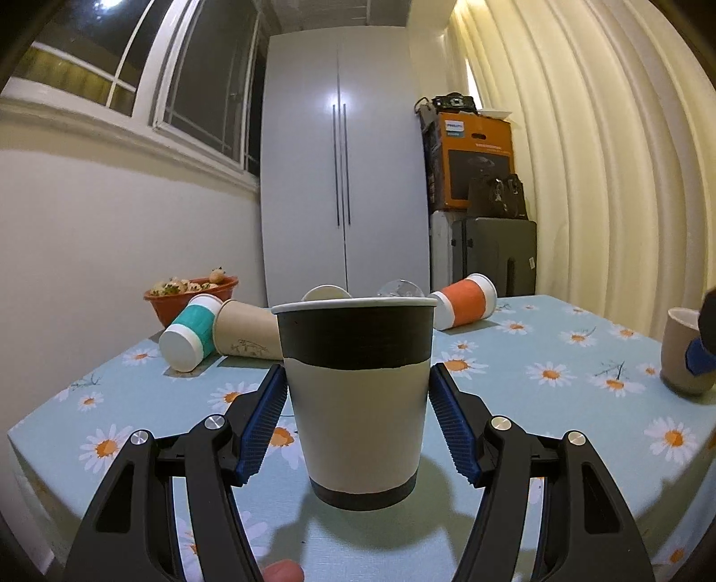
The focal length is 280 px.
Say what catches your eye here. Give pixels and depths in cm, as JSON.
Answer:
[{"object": "black-and-cream paper cup", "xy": [355, 394], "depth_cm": 9.0}, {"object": "daisy tablecloth", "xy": [528, 394], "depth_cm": 19.7}, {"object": "white cabinet", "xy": [345, 179], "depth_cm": 151.1}]

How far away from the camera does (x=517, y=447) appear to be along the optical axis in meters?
0.061

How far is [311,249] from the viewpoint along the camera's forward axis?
159.6 centimetres

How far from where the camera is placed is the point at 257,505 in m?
0.110

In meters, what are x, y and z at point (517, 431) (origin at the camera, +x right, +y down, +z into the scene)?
(0.049, 0.041, 0.068)

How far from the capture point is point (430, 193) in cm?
154.0

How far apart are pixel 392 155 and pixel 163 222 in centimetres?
128.2

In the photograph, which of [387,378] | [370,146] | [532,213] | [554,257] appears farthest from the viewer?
[370,146]

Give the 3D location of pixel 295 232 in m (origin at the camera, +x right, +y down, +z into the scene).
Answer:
(-0.378, -0.395, 1.575)

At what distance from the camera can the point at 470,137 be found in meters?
1.177

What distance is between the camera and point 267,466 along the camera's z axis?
0.468 ft

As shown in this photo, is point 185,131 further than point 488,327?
Yes

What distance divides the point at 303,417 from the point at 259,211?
1726 mm

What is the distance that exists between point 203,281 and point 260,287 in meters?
1.149

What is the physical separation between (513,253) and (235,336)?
1.182 meters

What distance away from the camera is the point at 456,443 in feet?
0.264

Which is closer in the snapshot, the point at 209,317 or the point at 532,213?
the point at 209,317

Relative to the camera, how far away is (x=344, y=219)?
1.562 metres
